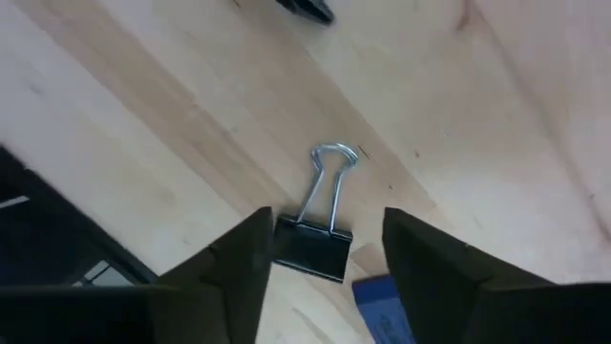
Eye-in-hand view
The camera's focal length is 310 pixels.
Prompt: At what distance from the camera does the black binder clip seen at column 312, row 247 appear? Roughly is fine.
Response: Approximately 0.13m.

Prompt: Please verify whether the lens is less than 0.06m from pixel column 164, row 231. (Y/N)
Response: N.

